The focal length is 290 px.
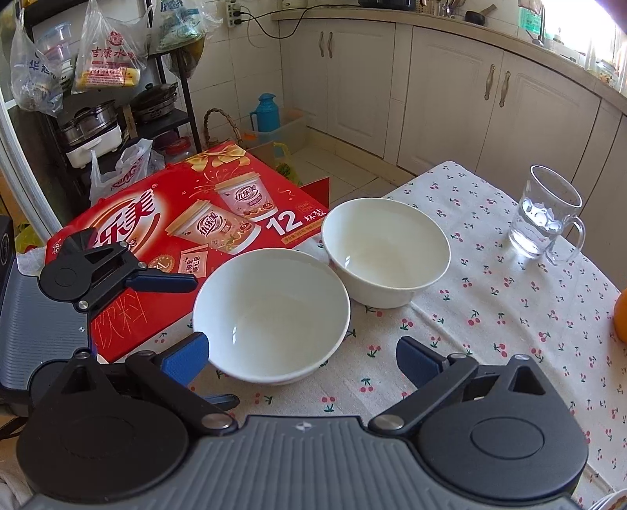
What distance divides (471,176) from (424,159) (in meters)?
0.84

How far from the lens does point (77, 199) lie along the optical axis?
0.93 m

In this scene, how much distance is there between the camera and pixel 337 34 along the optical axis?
1030 mm

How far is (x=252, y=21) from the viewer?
1110 mm

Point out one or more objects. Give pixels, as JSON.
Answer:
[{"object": "orange", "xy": [621, 314]}, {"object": "glass mug", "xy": [545, 212]}]

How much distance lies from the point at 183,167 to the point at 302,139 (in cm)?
124.6

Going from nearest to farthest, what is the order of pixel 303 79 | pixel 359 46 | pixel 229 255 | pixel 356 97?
1. pixel 229 255
2. pixel 359 46
3. pixel 356 97
4. pixel 303 79

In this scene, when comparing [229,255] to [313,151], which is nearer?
[229,255]

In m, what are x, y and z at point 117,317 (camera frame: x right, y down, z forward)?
(-0.209, 0.055, 0.279)

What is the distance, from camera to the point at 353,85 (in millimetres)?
1175

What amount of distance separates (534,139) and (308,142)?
4.066 feet

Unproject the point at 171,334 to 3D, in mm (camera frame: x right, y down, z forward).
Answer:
(-118, 58, 239)

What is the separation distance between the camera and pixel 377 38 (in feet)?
3.00

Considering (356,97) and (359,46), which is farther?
(356,97)

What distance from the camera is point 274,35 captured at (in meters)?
1.24

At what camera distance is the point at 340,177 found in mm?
1405

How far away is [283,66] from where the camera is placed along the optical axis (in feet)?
4.67

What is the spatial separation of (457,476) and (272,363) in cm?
18.8
